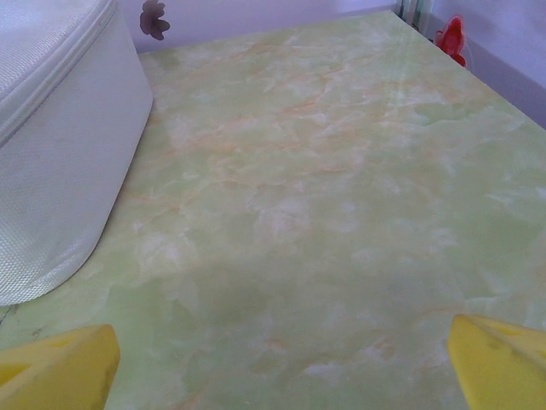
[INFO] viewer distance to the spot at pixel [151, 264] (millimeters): 187
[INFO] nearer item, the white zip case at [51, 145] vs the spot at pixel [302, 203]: white zip case at [51, 145]
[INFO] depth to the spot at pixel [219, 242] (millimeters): 195
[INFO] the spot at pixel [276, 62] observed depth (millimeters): 332
